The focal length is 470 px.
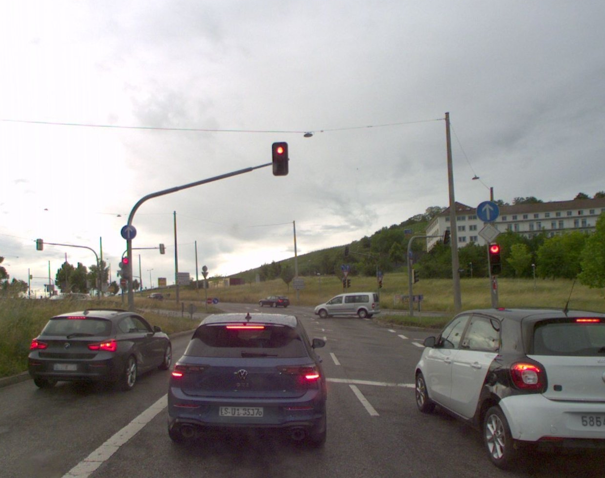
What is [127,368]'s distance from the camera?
311 inches

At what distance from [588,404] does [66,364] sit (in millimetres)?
7173

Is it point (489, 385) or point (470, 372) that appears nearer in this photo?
point (489, 385)

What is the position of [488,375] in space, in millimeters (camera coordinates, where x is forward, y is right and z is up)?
(4825, 1817, -1355)

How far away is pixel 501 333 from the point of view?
4997 mm

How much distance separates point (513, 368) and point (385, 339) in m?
16.0

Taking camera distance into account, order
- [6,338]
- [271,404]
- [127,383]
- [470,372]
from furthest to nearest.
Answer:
[6,338]
[127,383]
[470,372]
[271,404]

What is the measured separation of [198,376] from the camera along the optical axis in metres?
4.67

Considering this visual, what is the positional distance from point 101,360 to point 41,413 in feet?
4.47

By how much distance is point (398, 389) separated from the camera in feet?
28.6

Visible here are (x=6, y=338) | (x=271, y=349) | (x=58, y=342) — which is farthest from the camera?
(x=6, y=338)

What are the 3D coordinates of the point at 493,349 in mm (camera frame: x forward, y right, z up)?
(5021, 1922, -1140)

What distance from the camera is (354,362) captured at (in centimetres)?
1283

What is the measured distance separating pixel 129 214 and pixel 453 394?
49.1 feet

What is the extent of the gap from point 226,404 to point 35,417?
10.6 ft

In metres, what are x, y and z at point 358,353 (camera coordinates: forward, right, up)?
(14.86, 1.68, -3.58)

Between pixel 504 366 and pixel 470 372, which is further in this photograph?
pixel 470 372

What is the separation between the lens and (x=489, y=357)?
197 inches

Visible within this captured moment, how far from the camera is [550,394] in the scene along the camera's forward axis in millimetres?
4411

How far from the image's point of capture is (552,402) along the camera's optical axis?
4339 millimetres

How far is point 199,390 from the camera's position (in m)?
4.60

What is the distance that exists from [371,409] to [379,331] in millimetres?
17351

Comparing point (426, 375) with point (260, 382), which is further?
point (426, 375)
